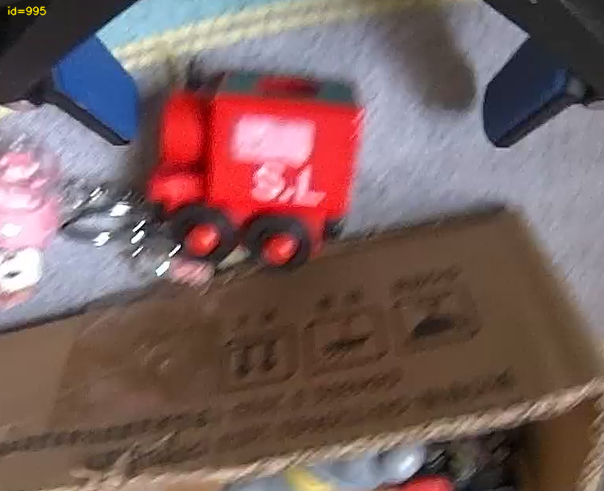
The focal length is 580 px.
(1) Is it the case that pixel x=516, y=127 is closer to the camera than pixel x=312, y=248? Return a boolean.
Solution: true
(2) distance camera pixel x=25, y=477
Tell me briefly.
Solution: The camera sees pixel x=25, y=477 at a depth of 0.139 m.
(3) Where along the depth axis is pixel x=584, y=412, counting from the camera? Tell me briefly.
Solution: In camera coordinates, pixel x=584, y=412 has a depth of 0.133 m.
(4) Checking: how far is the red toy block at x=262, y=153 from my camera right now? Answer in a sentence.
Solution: The red toy block at x=262, y=153 sits 0.133 m from the camera.
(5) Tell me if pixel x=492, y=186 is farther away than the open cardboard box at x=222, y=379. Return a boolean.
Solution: true
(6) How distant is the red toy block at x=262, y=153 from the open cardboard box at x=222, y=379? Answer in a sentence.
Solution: distance from the open cardboard box at x=222, y=379 to the red toy block at x=262, y=153 is roughly 0.060 m
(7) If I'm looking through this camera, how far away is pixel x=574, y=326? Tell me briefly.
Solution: The camera is separated from pixel x=574, y=326 by 0.130 m.
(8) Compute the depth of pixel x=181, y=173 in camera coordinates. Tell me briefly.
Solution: The photo places pixel x=181, y=173 at a depth of 0.139 m.
